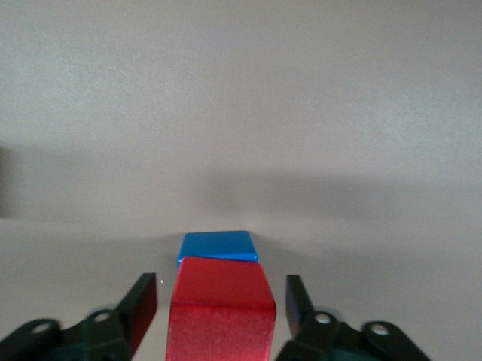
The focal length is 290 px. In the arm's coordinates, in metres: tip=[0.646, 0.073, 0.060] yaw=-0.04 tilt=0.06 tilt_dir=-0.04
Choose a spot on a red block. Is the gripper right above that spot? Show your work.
Red block: pixel (223, 307)
Going straight down, the gripper lands at: (223, 287)
Error right in the image ≈ 0.000 m
Error up in the image ≈ 0.005 m, after correcting for the viewing angle (in raw pixels, the point is below the landing spot)
Image right, in the arm's axes = (cos(yaw), sin(yaw)) = (cos(-0.04), sin(-0.04)) = (0.999, -0.040)
Image up, in the arm's axes = (-sin(yaw), cos(yaw)) = (0.040, 0.999)
Move = error right × image right + error up × image up = 0.000 × (0.999, -0.040) + 0.005 × (0.040, 0.999) = (0.000, 0.005) m
Target = tip + move = (0.646, 0.073) + (0.000, 0.005) = (0.646, 0.078) m
Length of the move = √(0.000² + 0.005²) = 0.005 m
Lined up (within 0.02 m)? 0.005 < 0.02, so yes
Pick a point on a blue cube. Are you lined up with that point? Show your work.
Blue cube: pixel (233, 244)
Going straight down, the gripper lands at: (223, 287)
Error right in the image ≈ 0.008 m
Error up in the image ≈ 0.012 m
Image right, in the arm's axes = (cos(yaw), sin(yaw)) = (cos(-0.04), sin(-0.04)) = (0.999, -0.040)
Image up, in the arm's axes = (-sin(yaw), cos(yaw)) = (0.040, 0.999)
Move = error right × image right + error up × image up = 0.008 × (0.999, -0.040) + 0.012 × (0.040, 0.999) = (0.008, 0.012) m
Target = tip + move = (0.646, 0.073) + (0.008, 0.012) = (0.654, 0.085) m
Length of the move = √(0.008² + 0.012²) = 0.014 m
Lined up (within 0.02 m)? 0.014 < 0.02, so yes
